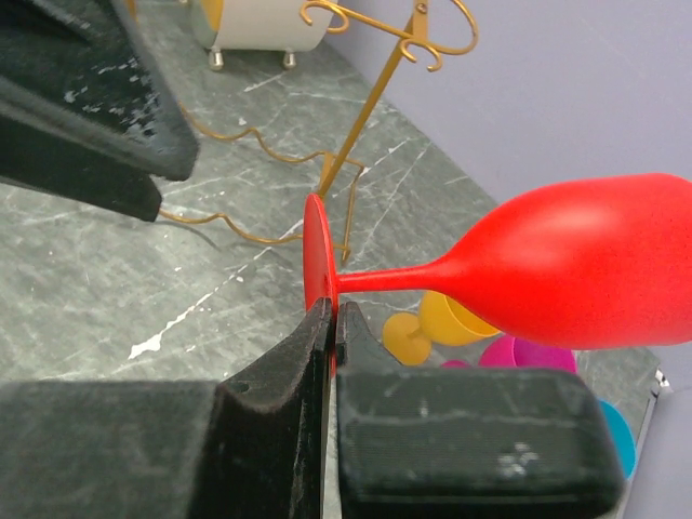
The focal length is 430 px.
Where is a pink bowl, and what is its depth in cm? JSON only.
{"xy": [510, 351], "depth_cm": 43.3}
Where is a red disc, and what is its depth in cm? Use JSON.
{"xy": [318, 249], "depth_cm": 16.9}
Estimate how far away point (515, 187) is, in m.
0.735
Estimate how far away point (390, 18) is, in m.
0.698
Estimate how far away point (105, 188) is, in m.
0.160
